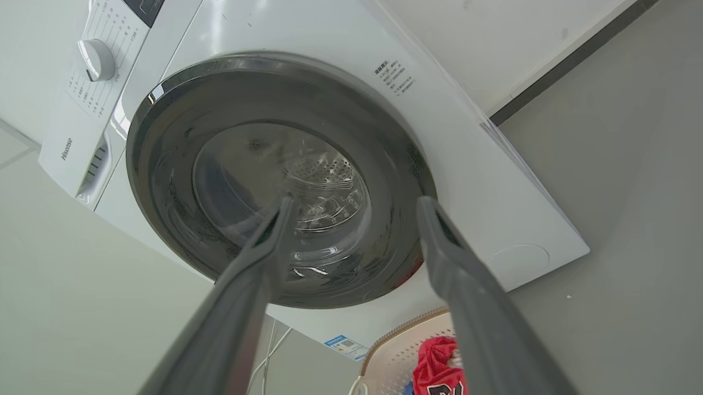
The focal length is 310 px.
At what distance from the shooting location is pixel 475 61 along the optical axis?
2.951 ft

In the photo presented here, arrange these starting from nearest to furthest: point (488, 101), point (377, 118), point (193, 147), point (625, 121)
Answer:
point (377, 118)
point (193, 147)
point (625, 121)
point (488, 101)

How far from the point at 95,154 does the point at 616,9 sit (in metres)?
1.252

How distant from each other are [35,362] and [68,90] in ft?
3.018

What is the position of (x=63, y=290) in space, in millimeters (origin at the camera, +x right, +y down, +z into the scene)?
(-974, 316, 1011)

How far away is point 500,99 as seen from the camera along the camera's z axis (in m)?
0.956

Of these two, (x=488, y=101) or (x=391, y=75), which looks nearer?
(x=391, y=75)

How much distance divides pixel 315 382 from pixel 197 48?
961mm

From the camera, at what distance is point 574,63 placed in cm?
86.7

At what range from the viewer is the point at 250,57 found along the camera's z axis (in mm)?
337

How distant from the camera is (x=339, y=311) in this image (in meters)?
0.682

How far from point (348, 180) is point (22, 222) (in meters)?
1.248

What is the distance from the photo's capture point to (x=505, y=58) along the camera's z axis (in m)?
0.882

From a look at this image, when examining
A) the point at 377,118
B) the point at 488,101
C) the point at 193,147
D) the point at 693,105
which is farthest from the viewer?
the point at 488,101

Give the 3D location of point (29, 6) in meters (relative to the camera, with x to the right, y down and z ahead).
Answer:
(-0.975, -0.577, 0.854)

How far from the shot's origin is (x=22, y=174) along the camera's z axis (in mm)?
1095

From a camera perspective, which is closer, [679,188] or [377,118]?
[377,118]

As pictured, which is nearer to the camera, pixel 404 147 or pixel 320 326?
pixel 404 147

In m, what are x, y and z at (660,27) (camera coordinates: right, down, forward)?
(0.773, -0.426, 0.713)

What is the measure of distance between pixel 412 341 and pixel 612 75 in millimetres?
822

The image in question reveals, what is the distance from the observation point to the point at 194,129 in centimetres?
42.6

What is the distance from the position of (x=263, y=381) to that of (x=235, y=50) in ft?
4.032

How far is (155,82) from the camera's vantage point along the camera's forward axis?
420 mm
